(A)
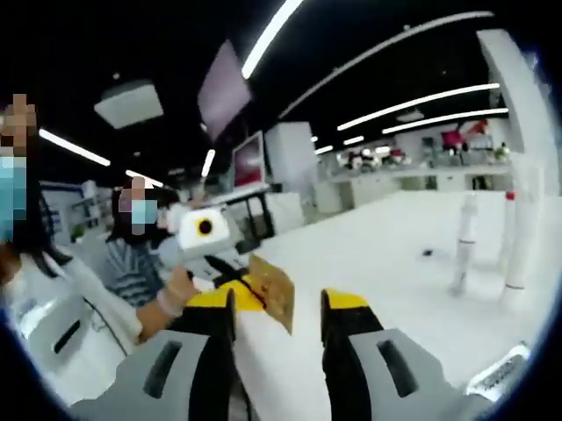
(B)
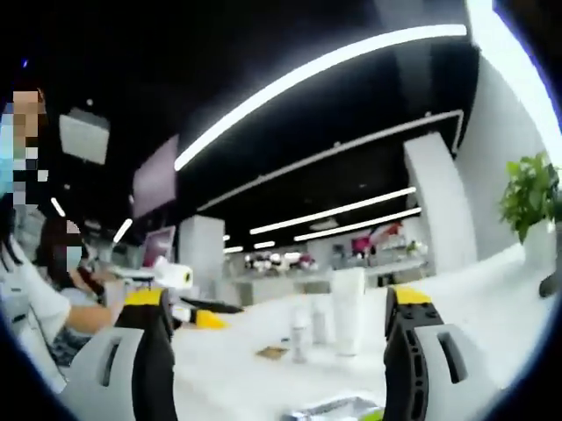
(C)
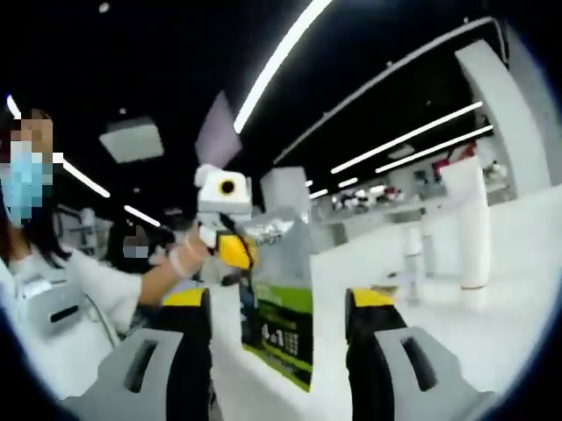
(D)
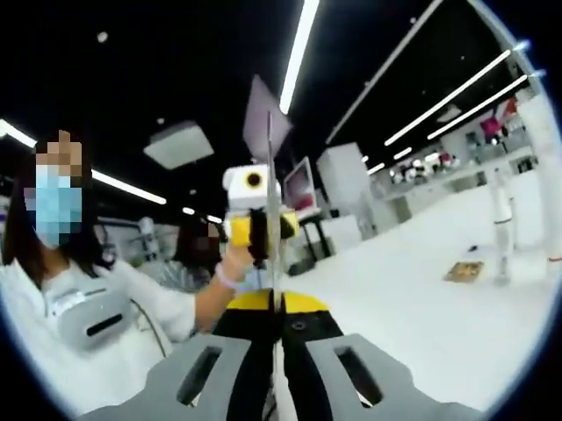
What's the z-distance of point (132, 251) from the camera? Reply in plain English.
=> Point (132, 251) is at a depth of 3.723 m.
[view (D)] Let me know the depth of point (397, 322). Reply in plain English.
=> Relative to the camera, point (397, 322) sits at a depth of 0.163 m.
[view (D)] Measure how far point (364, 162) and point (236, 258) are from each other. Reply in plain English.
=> The distance of point (364, 162) from point (236, 258) is about 5.154 m.
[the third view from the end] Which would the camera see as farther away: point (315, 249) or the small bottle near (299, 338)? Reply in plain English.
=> Of the pair point (315, 249) and the small bottle near (299, 338), the one farther out is point (315, 249).
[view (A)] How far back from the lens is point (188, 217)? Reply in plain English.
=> Point (188, 217) is at a depth of 0.226 m.
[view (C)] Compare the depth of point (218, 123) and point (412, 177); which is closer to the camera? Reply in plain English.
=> Point (218, 123) and point (412, 177) differ in depth, and the closer of them is point (218, 123).
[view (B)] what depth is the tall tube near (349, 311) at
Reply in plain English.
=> As far as I can tell, the tall tube near (349, 311) is 0.251 m from the camera.
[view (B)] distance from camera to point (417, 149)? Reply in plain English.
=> Measured from the camera, point (417, 149) is 2.186 m away.
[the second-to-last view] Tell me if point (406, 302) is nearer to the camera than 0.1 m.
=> No.
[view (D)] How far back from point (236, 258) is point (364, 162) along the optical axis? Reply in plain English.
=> Depth-wise, point (364, 162) exceeds point (236, 258) by 4.348 m.
